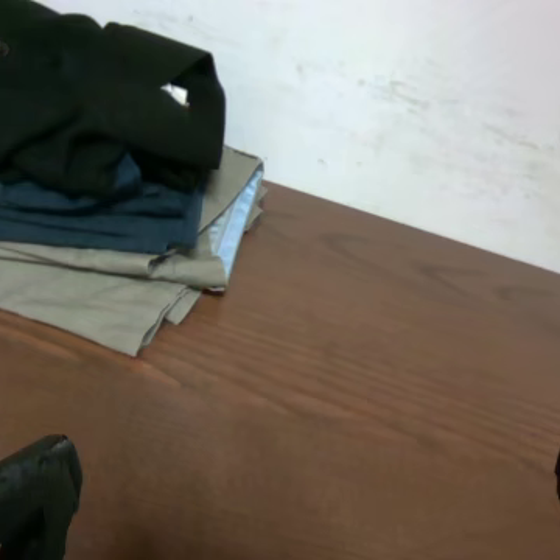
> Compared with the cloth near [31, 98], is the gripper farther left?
no
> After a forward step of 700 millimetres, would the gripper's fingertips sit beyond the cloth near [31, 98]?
yes
